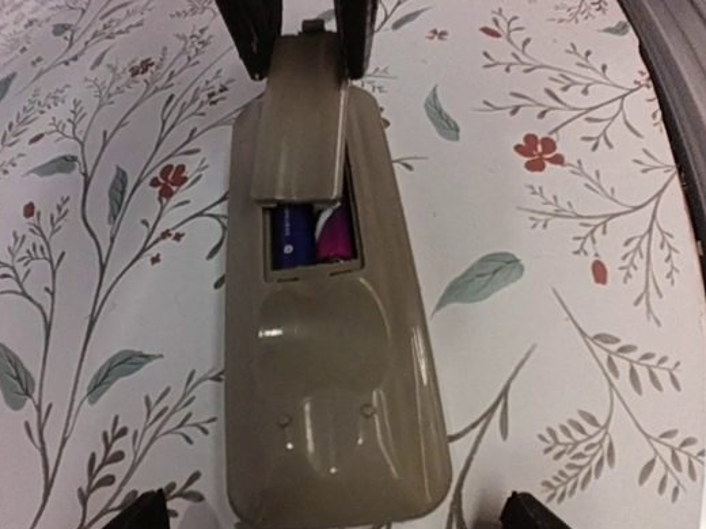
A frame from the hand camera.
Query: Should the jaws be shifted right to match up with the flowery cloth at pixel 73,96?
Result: No
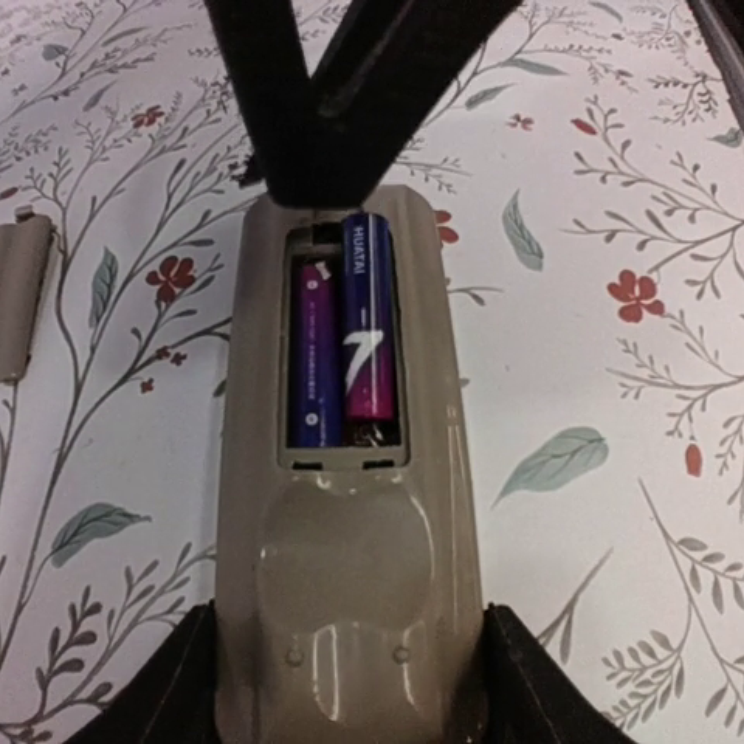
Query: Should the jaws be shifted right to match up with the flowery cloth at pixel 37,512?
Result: No
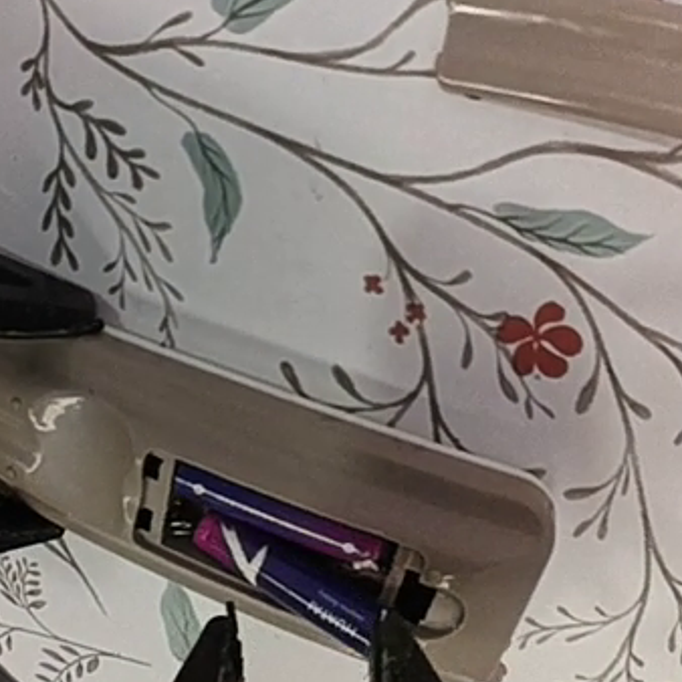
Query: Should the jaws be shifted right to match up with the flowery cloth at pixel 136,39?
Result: No
